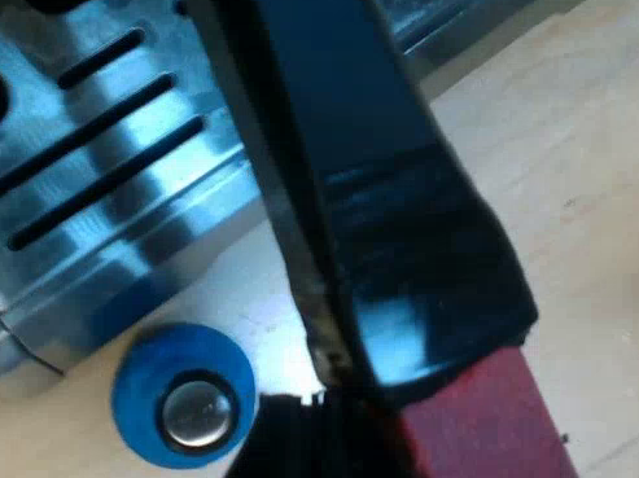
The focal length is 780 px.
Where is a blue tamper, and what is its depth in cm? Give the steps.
Pixel: (184, 395)
Endpoints: (183, 324), (183, 468)
Apparent span = 468 − 324 = 144 px
Actual span ≈ 5.0 cm
Depth = focal length × actual span / apparent span = 780 × 5.0 / 144 = 27.1 cm
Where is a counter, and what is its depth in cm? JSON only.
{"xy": [602, 137], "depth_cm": 33.1}
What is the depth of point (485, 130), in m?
0.319
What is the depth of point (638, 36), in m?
0.338
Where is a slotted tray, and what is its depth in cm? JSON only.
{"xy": [70, 112], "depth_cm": 22.7}
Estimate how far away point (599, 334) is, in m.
0.323
